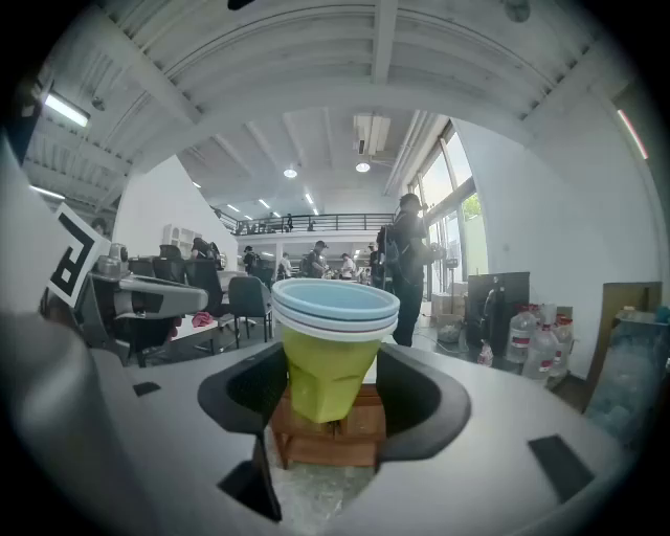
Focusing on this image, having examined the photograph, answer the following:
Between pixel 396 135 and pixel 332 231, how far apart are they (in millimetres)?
4299

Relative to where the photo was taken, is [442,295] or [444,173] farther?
[444,173]

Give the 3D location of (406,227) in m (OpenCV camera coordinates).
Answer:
(0.709, -0.379, 1.482)

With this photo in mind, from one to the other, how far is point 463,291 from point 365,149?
5.18m

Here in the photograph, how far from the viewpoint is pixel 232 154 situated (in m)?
4.70

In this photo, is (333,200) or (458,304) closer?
(458,304)

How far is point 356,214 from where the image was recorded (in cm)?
666.5

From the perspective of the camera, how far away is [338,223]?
6.76 metres

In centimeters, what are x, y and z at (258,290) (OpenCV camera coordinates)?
(-78.2, 25.2, 148.6)

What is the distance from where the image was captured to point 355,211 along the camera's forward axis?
6.68 m

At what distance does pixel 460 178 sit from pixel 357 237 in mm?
4289

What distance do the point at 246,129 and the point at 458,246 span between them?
7.18 metres

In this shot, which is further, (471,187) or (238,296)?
(471,187)

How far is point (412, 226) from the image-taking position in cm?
145.6

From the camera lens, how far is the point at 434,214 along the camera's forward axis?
12.682ft

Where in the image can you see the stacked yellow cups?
(333, 345)

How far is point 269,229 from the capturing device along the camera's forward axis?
708.7cm

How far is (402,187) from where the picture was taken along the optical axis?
5589mm
